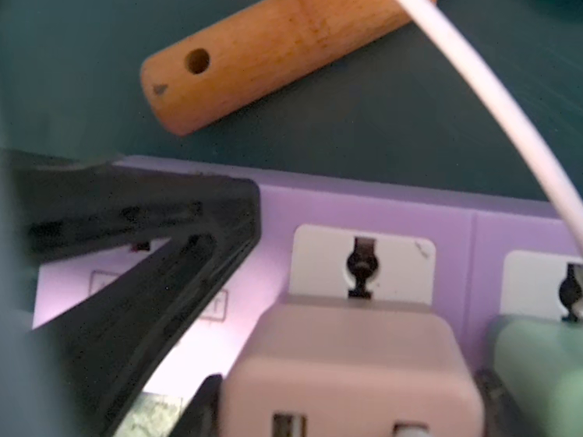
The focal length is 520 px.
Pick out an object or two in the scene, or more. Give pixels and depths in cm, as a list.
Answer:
- purple power strip (397,200): 10.9 cm
- pink charger (349,385): 8.0 cm

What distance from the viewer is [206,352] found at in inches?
4.77

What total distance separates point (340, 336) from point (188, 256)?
0.030m

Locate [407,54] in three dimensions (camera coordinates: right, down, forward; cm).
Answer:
(3.2, -4.2, 13.6)

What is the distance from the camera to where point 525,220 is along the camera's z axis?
10.7 cm

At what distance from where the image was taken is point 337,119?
0.467 ft

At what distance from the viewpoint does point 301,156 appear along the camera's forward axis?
145 mm

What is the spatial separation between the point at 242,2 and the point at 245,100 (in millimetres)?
28

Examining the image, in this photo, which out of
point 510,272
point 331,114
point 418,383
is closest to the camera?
point 418,383

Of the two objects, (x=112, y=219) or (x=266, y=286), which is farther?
(x=266, y=286)

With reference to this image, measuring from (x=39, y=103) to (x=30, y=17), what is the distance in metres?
0.023

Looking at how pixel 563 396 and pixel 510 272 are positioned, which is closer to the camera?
pixel 563 396

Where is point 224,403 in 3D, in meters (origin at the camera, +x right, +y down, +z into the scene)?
(-0.009, 0.023, 0.082)

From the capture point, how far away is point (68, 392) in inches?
3.14

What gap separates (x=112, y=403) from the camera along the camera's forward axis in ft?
0.264

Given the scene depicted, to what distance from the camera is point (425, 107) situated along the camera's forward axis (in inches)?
5.44

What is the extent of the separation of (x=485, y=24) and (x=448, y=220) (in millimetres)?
58

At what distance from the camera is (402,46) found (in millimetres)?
136
